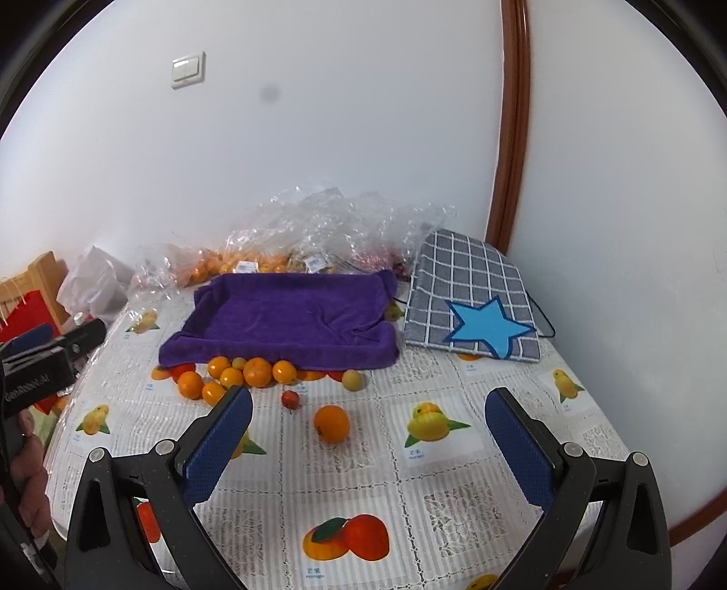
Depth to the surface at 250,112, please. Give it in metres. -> About 0.479 m.
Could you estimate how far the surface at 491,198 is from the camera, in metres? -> Roughly 0.693 m from the viewpoint.
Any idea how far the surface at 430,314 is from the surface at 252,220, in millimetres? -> Close to 446 mm.
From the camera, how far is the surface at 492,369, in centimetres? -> About 39.7 cm.
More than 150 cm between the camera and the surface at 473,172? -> No.
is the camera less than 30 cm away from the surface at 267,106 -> No.
